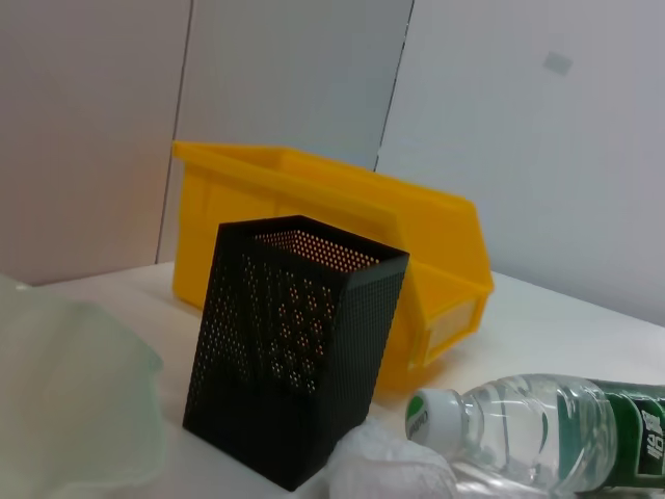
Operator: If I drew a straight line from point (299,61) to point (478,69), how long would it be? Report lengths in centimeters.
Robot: About 27.7 cm
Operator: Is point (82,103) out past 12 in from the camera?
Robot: Yes
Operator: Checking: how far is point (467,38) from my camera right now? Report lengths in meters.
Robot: About 0.818 m
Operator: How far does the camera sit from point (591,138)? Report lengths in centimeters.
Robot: About 76.3 cm
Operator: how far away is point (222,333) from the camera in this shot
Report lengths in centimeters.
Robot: About 30.6 cm
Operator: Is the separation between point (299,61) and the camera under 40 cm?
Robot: No
